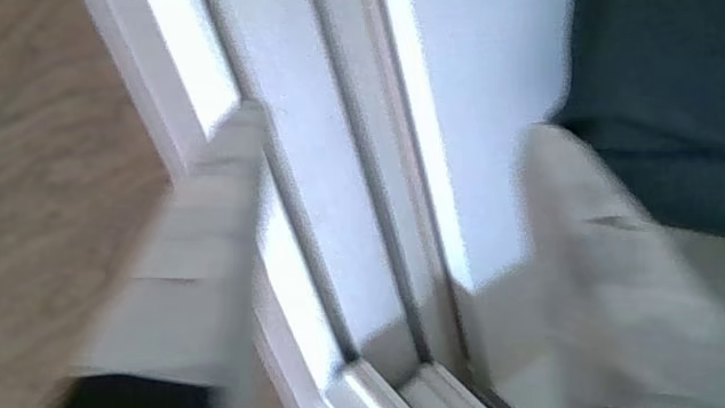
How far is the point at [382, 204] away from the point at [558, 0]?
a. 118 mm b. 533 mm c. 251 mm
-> a.
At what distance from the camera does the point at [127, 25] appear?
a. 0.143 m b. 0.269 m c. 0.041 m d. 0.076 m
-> b.
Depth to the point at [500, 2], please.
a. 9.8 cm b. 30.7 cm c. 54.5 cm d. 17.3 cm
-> b.
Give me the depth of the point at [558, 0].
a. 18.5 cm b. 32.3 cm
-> b.
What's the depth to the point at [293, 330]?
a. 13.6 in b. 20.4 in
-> a.
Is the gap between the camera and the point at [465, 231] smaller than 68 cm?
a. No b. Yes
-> b.
